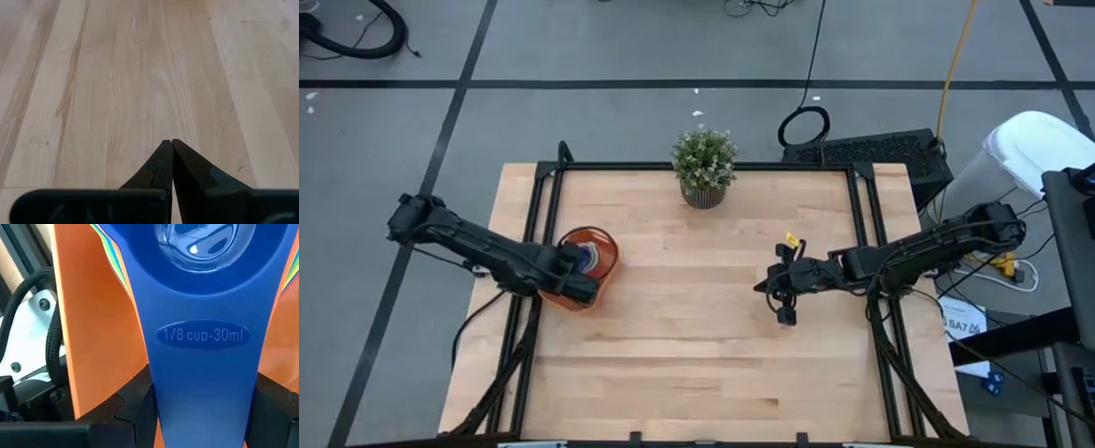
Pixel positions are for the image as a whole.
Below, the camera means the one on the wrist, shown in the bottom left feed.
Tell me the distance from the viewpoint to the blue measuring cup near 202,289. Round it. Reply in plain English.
The blue measuring cup near 202,289 lies at roughly 6 centimeters from the camera.
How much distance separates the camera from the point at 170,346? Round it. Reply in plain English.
The point at 170,346 lies at roughly 7 centimeters from the camera.
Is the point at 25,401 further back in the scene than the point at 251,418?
yes
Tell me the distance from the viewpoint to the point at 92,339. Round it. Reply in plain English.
Along the camera's viewing axis, the point at 92,339 is 14 centimeters out.
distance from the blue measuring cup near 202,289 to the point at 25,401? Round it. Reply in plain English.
A straight line from the blue measuring cup near 202,289 to the point at 25,401 would be 12 centimeters long.
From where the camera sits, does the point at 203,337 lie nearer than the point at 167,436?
yes
